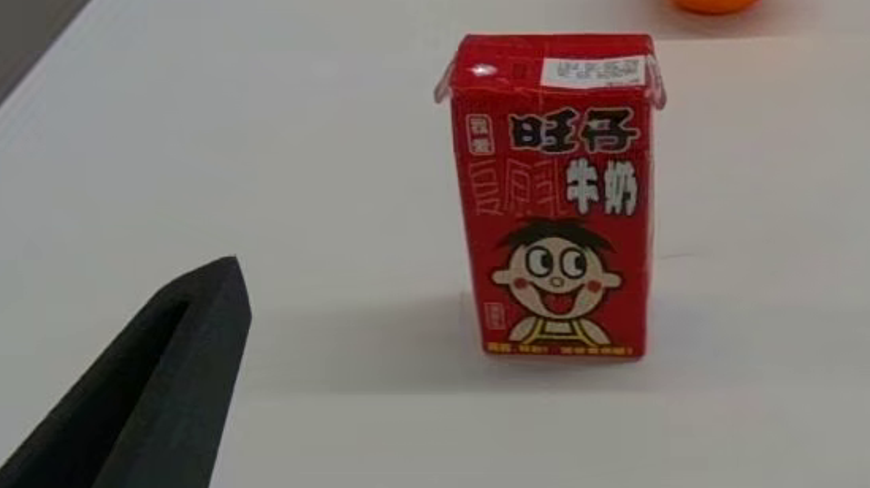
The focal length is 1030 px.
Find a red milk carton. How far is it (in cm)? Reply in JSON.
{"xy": [555, 195], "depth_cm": 26.1}
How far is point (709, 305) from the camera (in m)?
0.31
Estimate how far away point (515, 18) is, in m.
0.48
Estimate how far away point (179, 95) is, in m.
0.43
